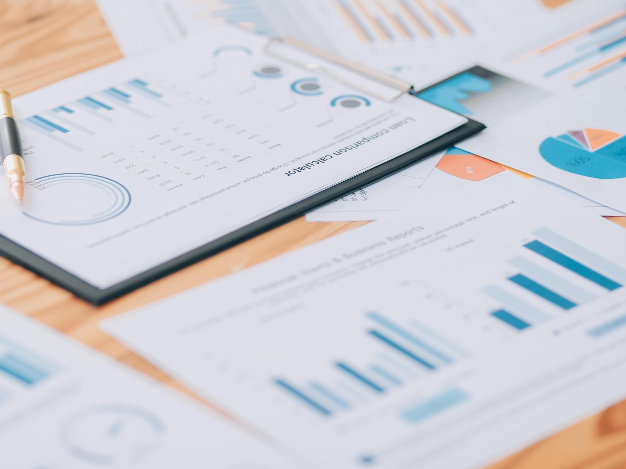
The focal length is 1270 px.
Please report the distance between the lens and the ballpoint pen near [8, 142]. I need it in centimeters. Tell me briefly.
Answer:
Roughly 73 centimeters from the viewpoint.
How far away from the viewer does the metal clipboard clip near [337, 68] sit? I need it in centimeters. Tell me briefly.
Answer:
Depth: 83 centimeters.
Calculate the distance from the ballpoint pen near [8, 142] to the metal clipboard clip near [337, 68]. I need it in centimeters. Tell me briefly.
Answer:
Just about 23 centimeters.
